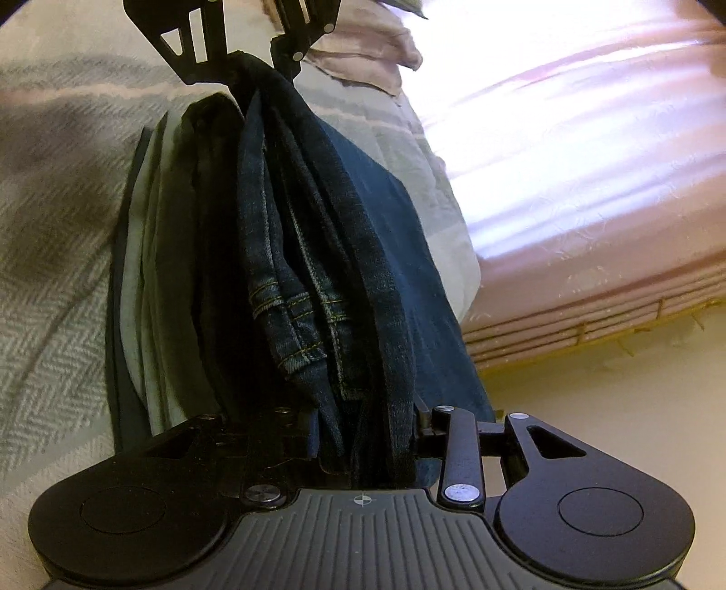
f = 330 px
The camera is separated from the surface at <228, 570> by 38 mm.
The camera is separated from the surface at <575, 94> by 1005 mm.
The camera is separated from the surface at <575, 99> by 1017 mm.
